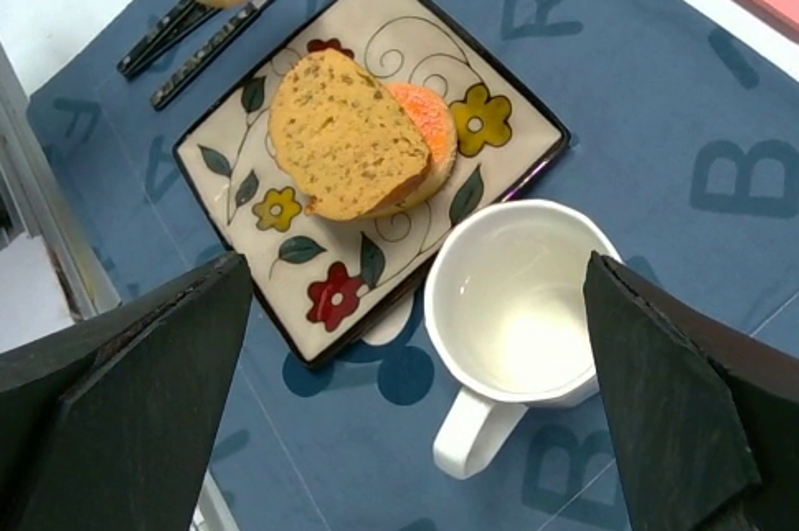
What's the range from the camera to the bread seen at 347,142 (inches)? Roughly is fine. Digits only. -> 14
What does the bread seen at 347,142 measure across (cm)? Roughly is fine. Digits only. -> 8
